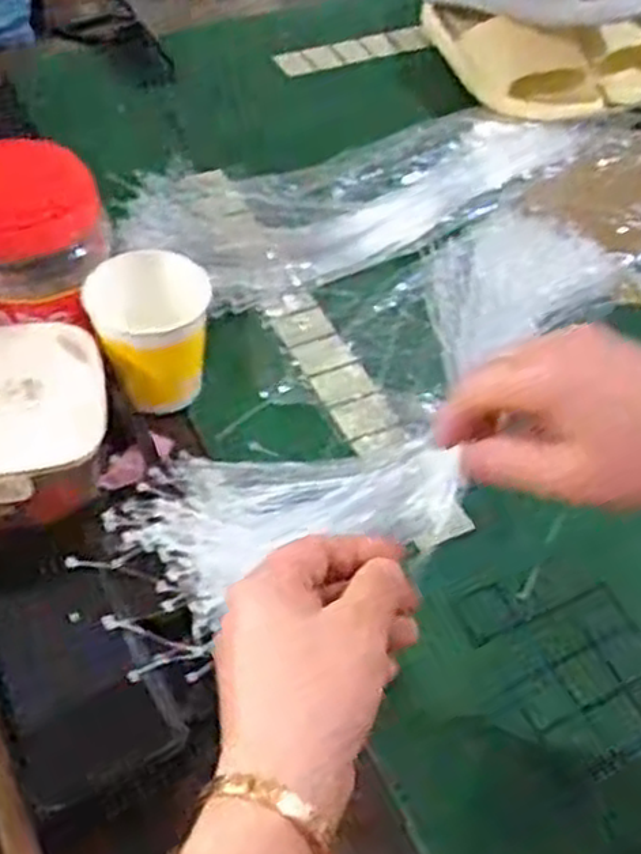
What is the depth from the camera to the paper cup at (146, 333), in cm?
58.7
